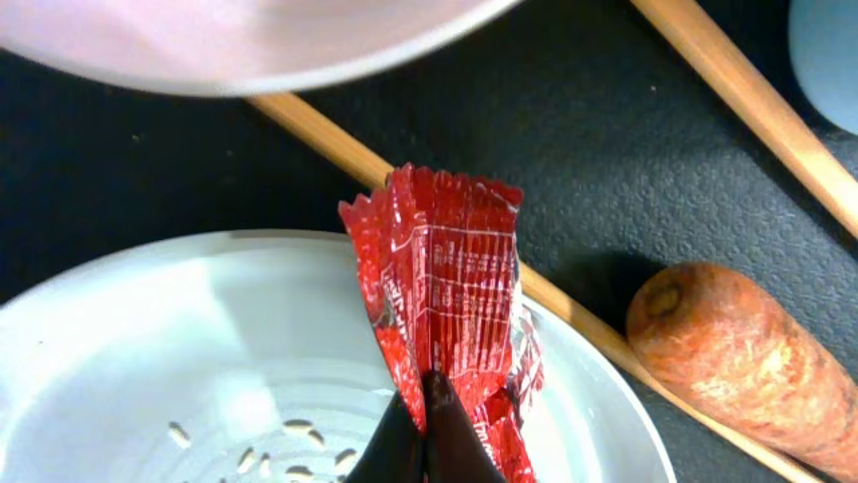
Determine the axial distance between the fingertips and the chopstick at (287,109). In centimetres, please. around 2.8cm
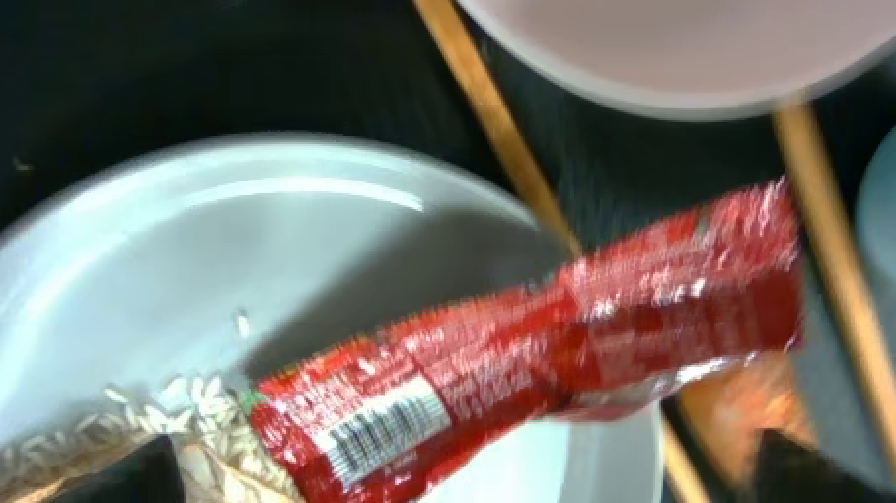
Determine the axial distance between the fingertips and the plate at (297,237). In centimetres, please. around 7.3cm
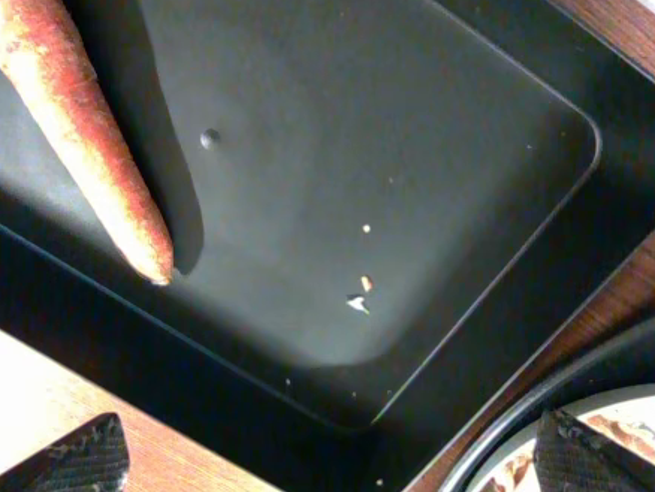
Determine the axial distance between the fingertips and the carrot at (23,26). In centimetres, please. around 9.5cm
